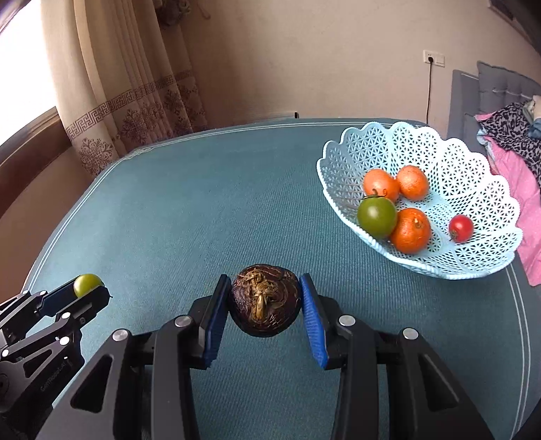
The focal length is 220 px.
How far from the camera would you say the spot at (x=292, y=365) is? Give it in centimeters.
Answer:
12.6 centimeters.
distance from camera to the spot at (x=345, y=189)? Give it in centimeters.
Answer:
20.8 centimeters.
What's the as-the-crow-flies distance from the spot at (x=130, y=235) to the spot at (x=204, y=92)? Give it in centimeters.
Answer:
130.2 centimeters.
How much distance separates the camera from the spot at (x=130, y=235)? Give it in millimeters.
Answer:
247 millimeters.
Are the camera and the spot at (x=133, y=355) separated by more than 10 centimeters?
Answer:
No.
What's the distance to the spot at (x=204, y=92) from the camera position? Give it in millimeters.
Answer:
1196 millimeters.
